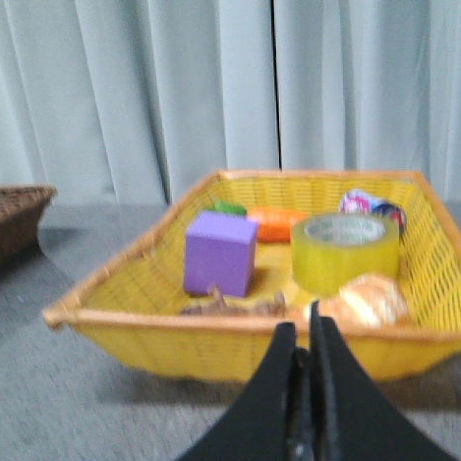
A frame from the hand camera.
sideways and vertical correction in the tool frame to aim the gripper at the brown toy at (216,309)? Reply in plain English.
Aligning the claw with the brown toy at (216,309) in the gripper's frame takes 0.067 m to the left and 0.122 m down.
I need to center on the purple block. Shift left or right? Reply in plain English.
Measured against the claw, the purple block lies left.
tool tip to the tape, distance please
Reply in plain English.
From the end effector fingertips to the tape it is 0.334 m.
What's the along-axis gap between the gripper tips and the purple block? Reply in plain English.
Looking down the gripper's axis, the fingertips are behind the purple block by 0.311 m.
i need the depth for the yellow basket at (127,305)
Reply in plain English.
The z-distance from the camera to the yellow basket is 0.383 m.
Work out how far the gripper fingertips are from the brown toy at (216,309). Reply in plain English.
Measured from the fingertips, the brown toy at (216,309) is 0.269 m away.
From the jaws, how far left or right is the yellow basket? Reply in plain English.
In the left-right direction, the yellow basket is displaced from the claw by 0.139 m to the left.
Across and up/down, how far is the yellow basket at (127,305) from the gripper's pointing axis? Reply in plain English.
To line the gripper up with the yellow basket at (127,305) in its own frame, it should move 0.139 m to the left and 0.123 m down.
